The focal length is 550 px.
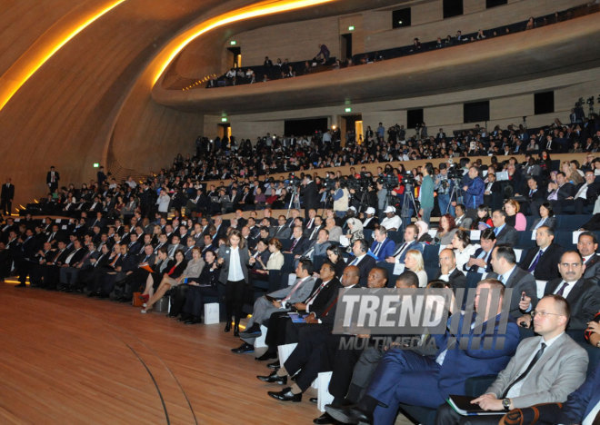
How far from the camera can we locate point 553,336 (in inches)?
109

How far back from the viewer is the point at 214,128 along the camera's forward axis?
2305 centimetres

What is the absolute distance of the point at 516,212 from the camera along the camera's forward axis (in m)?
6.39

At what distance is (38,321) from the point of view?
22.8ft

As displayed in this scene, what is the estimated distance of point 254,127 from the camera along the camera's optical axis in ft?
72.4

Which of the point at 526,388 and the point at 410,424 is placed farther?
the point at 410,424

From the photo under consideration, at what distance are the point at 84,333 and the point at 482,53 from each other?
12295mm

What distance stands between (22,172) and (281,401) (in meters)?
16.6

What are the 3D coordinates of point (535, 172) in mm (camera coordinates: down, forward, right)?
(-671, 9062, 3911)

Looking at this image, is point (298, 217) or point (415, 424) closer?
point (415, 424)

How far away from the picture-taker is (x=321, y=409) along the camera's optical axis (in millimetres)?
3859

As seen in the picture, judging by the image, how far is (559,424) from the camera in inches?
99.5

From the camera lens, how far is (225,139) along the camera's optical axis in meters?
21.2

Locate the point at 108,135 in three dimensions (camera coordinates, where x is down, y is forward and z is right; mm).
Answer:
(-2806, 19969, -6990)

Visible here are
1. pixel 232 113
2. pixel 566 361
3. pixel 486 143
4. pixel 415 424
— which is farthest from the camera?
pixel 232 113

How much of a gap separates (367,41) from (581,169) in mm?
12706

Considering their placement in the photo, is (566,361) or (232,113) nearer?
(566,361)

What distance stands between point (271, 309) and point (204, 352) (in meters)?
0.80

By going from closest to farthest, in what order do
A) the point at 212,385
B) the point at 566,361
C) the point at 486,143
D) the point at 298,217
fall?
the point at 566,361 → the point at 212,385 → the point at 298,217 → the point at 486,143

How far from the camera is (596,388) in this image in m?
2.51

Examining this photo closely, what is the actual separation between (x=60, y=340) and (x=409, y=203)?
6213mm

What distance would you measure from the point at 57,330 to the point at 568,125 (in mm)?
12136

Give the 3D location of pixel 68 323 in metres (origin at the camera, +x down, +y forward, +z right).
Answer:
(1.40, 6.88, -2.91)
